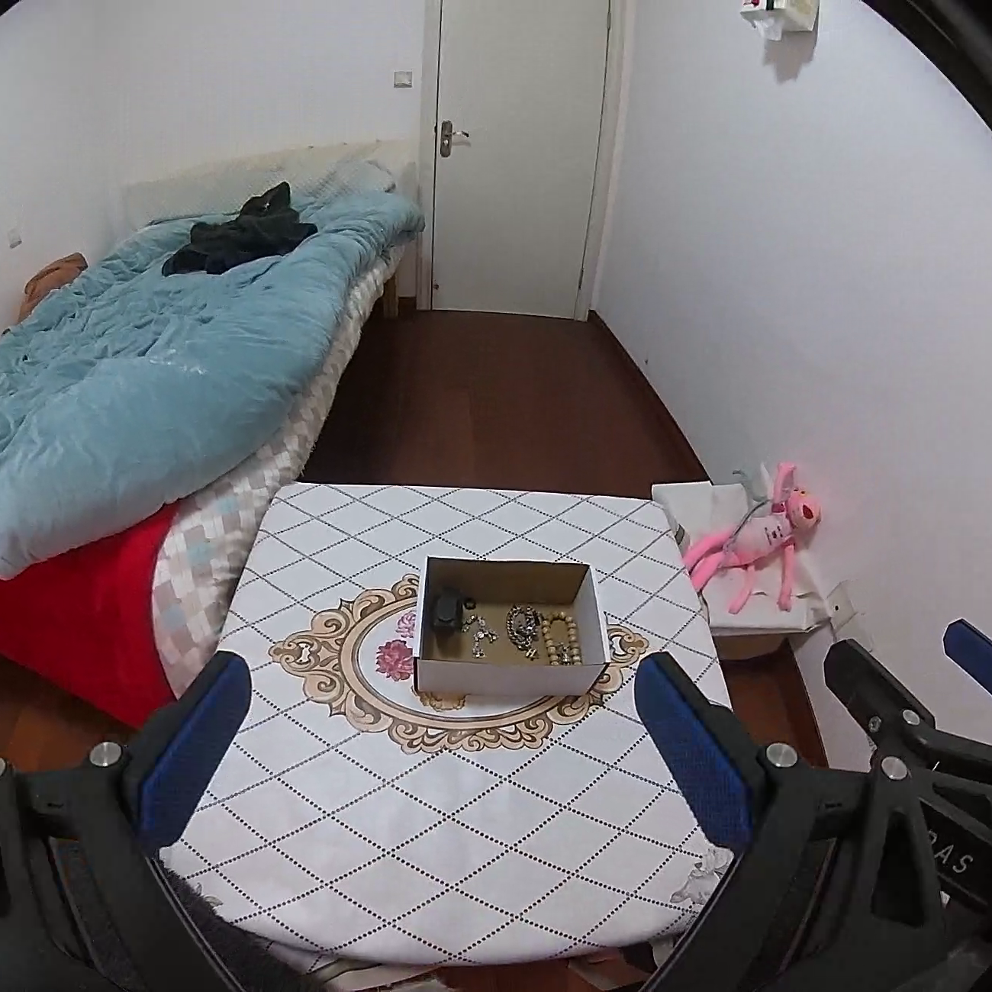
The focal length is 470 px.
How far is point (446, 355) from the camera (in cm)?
191.6
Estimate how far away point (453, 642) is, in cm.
47.9
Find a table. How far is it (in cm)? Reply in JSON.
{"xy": [359, 825], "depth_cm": 34.1}
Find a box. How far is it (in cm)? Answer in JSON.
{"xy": [509, 676], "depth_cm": 40.7}
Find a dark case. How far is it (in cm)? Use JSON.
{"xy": [444, 611], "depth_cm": 44.5}
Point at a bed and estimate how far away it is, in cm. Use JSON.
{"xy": [114, 382], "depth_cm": 51.6}
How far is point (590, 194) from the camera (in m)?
1.815
